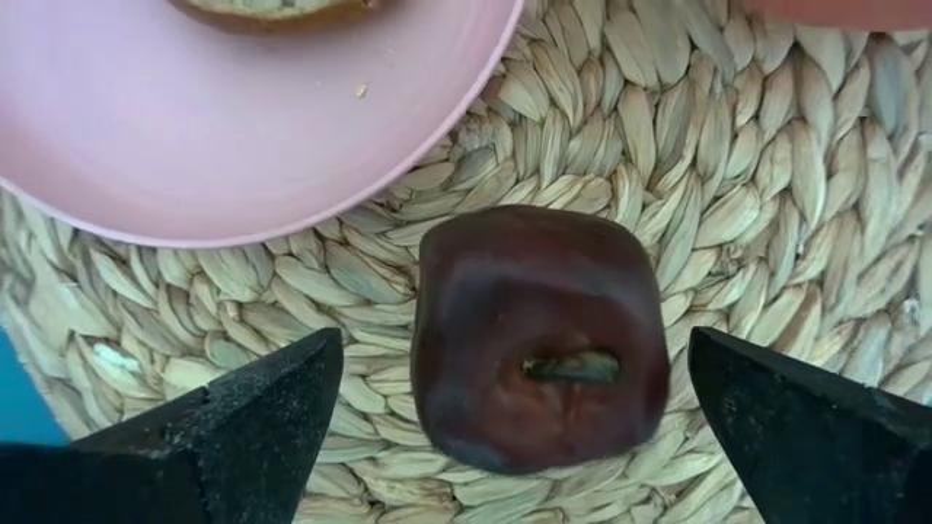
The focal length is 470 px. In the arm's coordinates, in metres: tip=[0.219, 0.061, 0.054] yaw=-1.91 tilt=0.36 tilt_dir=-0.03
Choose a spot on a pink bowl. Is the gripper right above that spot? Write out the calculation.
Pink bowl: at (195, 137)
Going straight down, the gripper lands at: (514, 345)
Gap right in the image ≈ -0.105 m
Gap up in the image ≈ 0.060 m
Image right, in the arm's axes = (cos(yaw), sin(yaw)) = (cos(-1.91), sin(-1.91)) = (-0.333, -0.943)
Image up, in the arm's axes = (-sin(yaw), cos(yaw)) = (0.943, -0.333)
Move = gap right × image right + gap up × image up = -0.105 × (-0.333, -0.943) + 0.060 × (0.943, -0.333) = (0.092, 0.079) m
New position = tip + move = (0.219, 0.061) + (0.092, 0.079) = (0.311, 0.140) m
Distance to move = √(0.092² + 0.079²) = 0.121 m
Lined up (within 0.02 m)? 0.121 ≥ 0.02, so no
